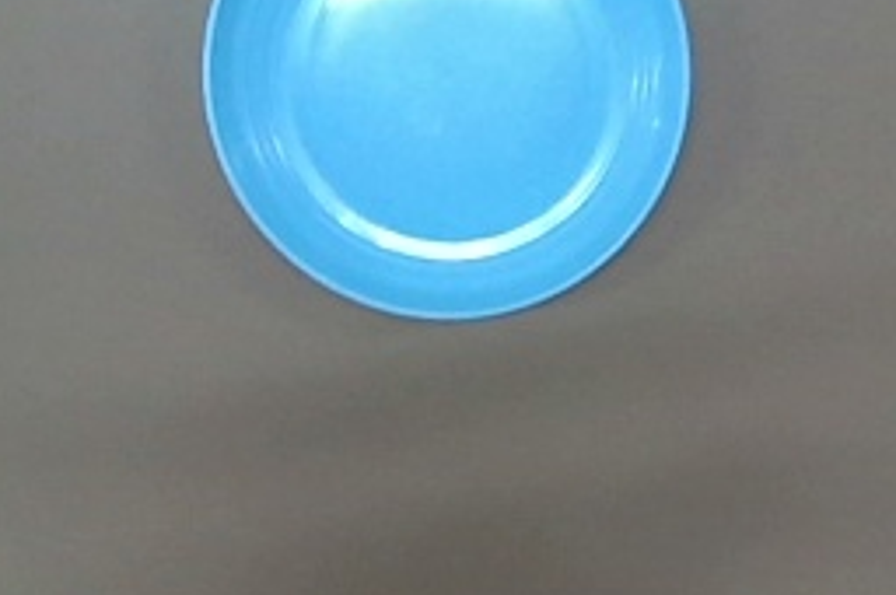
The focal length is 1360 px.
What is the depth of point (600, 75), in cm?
57.2
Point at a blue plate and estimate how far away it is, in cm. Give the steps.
Location: (446, 68)
Edge pixels: (204, 73), (691, 73)
Span in the image = 691 - 204 = 487 px
True span: about 19.9 cm
Depth = focal length * true span / span in the image = 1360 * 19.9 / 487 = 55.6 cm
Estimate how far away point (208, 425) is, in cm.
60.1
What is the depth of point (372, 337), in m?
0.60
